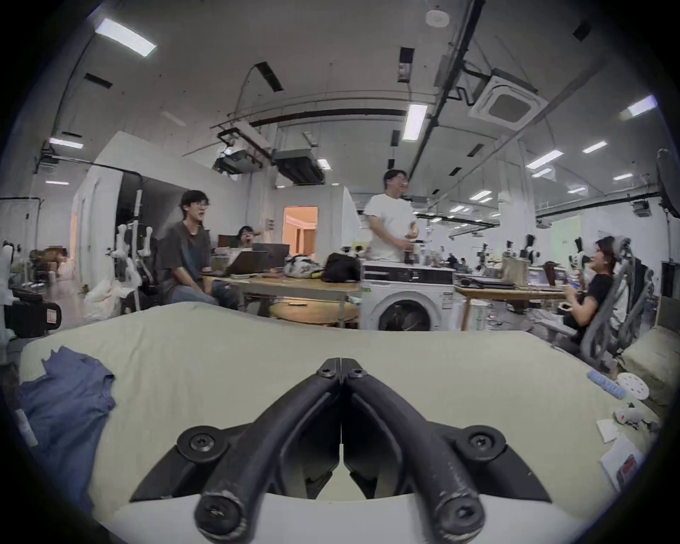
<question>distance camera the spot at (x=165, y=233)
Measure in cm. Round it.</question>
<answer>around 114 cm</answer>
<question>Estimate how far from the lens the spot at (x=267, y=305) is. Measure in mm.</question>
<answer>around 1643 mm</answer>
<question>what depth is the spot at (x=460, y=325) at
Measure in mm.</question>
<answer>around 1161 mm</answer>
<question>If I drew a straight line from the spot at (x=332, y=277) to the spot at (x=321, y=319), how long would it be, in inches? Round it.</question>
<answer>around 15 in</answer>
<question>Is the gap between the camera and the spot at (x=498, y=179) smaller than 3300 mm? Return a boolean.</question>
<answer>false</answer>
